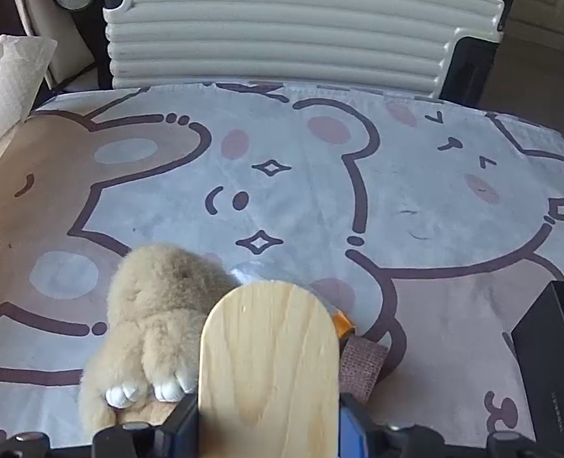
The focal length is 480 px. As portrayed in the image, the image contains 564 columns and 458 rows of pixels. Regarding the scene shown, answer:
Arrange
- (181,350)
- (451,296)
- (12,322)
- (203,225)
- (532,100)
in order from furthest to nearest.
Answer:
(532,100) → (203,225) → (451,296) → (12,322) → (181,350)

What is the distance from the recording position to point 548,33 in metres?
1.331

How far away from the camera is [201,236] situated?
1.333ft

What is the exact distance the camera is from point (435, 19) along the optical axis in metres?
0.522

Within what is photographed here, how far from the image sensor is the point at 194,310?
27.0cm

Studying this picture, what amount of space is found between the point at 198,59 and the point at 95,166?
189 mm

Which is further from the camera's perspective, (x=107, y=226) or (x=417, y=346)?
(x=107, y=226)

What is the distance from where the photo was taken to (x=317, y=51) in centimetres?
55.7

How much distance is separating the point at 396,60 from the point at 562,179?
251mm

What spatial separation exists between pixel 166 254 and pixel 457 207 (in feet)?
0.980

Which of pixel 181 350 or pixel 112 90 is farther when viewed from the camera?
pixel 112 90

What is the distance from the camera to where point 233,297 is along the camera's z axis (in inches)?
5.68

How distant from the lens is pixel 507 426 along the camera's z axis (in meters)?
0.300

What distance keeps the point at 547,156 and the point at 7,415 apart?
0.644 meters

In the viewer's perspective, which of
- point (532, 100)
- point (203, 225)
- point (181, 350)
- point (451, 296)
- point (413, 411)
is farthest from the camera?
point (532, 100)

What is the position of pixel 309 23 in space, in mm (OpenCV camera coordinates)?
(33, -242, 528)

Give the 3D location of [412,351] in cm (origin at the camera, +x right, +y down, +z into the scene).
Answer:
(9.8, 8.9, 34.1)

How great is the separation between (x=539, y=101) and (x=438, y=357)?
1.007 m

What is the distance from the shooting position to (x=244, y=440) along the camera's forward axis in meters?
0.131

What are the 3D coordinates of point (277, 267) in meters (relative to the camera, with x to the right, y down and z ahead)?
(-0.004, 0.030, 0.385)

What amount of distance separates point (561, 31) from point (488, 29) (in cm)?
111.9

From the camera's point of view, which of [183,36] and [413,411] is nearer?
[413,411]

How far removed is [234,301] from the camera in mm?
144
